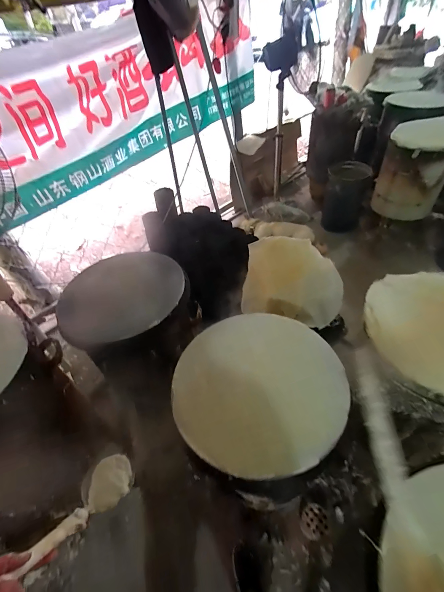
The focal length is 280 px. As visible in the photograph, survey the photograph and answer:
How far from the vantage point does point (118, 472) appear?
54.1 cm

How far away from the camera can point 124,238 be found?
2.661 meters

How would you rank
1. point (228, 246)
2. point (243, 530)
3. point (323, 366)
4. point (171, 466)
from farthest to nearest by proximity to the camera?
point (228, 246), point (171, 466), point (243, 530), point (323, 366)

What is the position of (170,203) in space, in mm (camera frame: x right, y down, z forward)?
(-266, -478, 1459)

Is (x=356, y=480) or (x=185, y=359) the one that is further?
(x=356, y=480)

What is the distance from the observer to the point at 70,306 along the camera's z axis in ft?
2.915

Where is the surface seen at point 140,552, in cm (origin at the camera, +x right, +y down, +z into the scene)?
(-31.2, 97.6, 107.9)

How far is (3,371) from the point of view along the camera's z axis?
0.760 metres

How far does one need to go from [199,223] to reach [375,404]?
1308 millimetres

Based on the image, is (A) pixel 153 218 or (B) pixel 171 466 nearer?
(B) pixel 171 466

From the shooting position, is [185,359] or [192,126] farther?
[192,126]

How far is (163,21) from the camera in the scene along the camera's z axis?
1.459 m

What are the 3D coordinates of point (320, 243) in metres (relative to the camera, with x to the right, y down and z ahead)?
(0.750, -0.402, 2.153)

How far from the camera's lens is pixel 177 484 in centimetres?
122.6

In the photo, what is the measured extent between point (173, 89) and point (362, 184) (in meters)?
1.530

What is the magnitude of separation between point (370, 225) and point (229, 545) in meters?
2.308

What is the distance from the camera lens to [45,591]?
1030 millimetres

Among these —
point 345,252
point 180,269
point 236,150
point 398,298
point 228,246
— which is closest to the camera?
point 398,298

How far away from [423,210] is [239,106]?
1.722 meters

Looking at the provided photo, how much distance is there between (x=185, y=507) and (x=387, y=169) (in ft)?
7.078

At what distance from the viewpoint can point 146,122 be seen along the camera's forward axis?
1950 millimetres

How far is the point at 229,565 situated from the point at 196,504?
0.757ft

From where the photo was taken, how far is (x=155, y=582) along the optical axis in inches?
39.39
